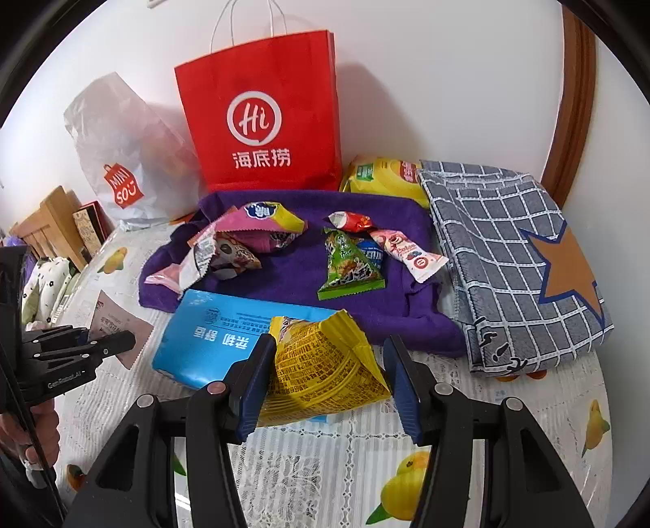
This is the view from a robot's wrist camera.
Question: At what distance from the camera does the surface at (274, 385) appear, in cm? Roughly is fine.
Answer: 10cm.

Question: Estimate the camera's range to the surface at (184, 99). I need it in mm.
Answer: 253mm.

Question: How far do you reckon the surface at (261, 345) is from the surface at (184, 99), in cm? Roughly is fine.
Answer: 38cm.

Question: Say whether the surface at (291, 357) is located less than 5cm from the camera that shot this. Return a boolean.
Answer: False

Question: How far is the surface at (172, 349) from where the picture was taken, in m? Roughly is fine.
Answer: 0.17m.

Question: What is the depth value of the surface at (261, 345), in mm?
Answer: 102mm.

